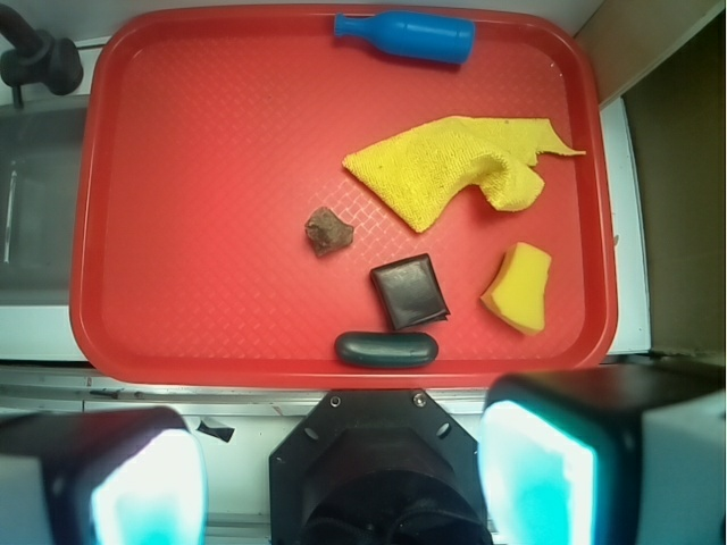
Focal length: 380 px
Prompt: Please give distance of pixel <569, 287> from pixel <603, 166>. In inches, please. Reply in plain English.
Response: ~4.1 inches

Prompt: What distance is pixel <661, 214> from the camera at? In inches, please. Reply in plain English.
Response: Roughly 11.4 inches from the viewpoint.

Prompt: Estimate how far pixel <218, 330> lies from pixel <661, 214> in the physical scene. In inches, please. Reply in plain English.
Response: They're about 14.6 inches apart.

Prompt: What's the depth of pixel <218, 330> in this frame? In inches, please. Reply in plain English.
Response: Somewhere near 11.3 inches.

